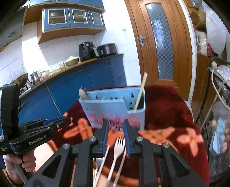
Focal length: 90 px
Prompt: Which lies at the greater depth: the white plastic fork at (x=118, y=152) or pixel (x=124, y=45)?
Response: pixel (x=124, y=45)

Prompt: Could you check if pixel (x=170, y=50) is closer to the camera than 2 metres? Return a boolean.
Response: True

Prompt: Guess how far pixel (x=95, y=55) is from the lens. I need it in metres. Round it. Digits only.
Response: 1.06

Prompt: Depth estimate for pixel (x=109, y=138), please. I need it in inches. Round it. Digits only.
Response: 10

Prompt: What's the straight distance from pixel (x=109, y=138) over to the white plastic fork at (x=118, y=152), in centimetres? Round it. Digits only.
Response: 6

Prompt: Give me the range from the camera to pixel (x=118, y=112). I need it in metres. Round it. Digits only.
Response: 0.23

